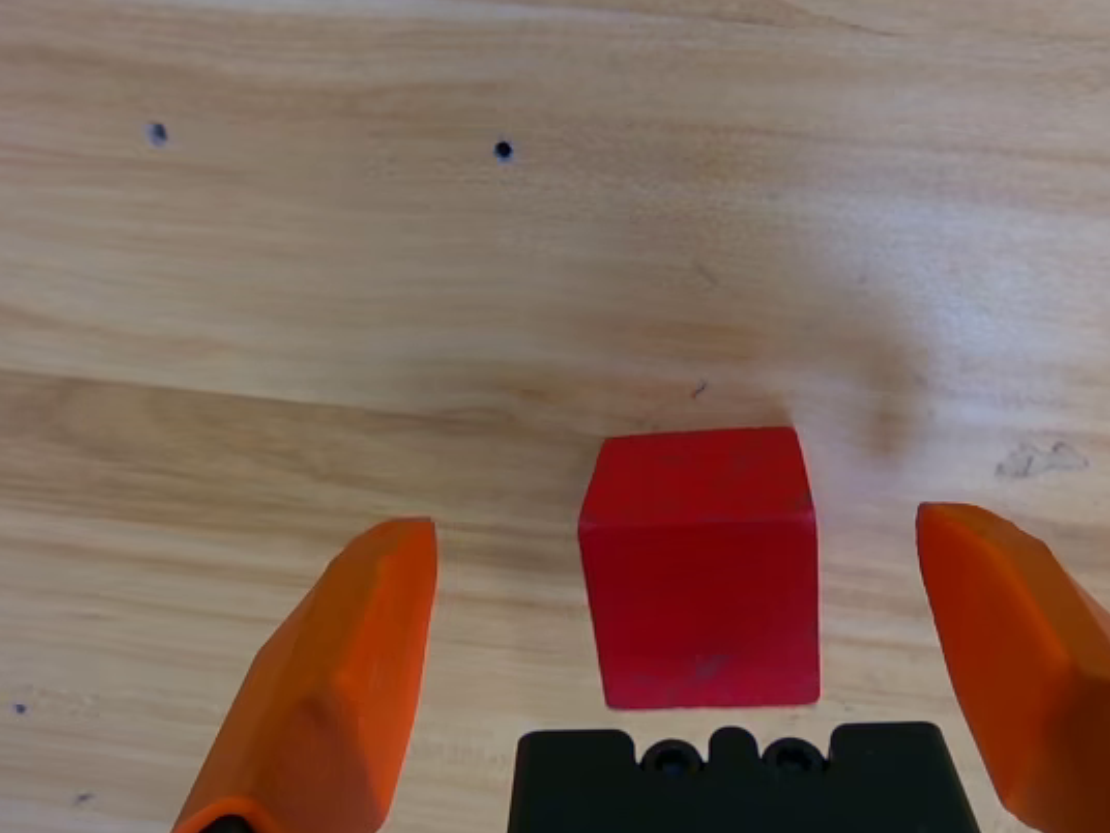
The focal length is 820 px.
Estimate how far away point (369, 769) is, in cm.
10.2
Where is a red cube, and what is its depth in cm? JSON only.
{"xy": [700, 566], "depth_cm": 13.3}
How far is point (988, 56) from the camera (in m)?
0.135
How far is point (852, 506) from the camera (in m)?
0.174
